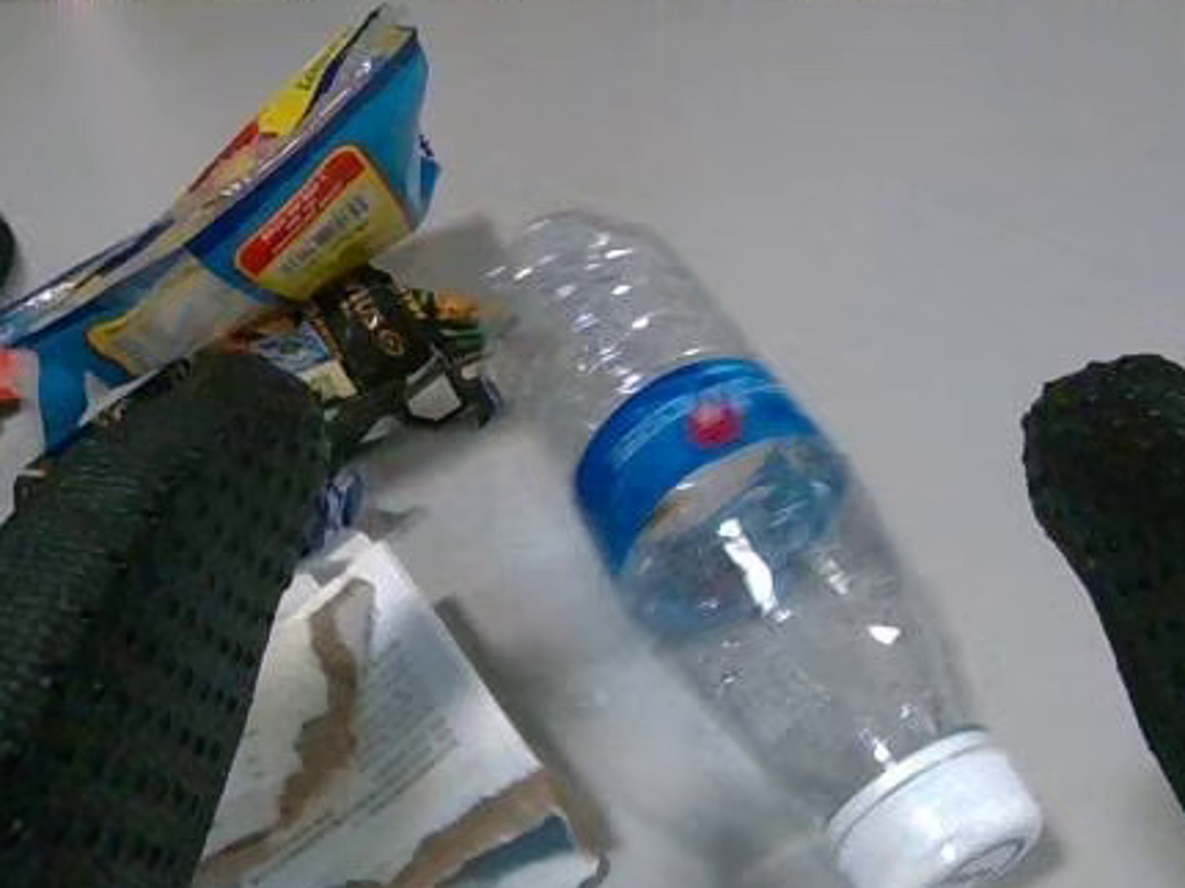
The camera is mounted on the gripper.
Q: If they were exactly equal in size, which would fill less of the frame: the white cap located at (949, 817) or the snack wrapper?
A. the white cap
B. the snack wrapper
A: B.
Q: If someone denied that the snack wrapper is farther from the camera than the white cap located at (949, 817), would they be wrong or right?
A. wrong
B. right
A: A.
Q: To describe the bottle located at (740, 542) compared to the white cap located at (949, 817) in real life, which word is accurate, smaller or bigger?
A. smaller
B. bigger
A: B.
Q: If the arm swaps the places of the bottle located at (740, 542) and the snack wrapper, which way does the bottle located at (740, 542) travel in the image, left or right?
A. left
B. right
A: A.
Q: Starting at the bottle located at (740, 542) and applying the offset to the white cap located at (949, 817) twice, on which side of the white cap located at (949, 817) do you land, right or left?
A. right
B. left
A: A.
Q: Is it accurate to tell a viewer of this photo that the snack wrapper sits on the right side of the white cap located at (949, 817)?
A. no
B. yes
A: A.
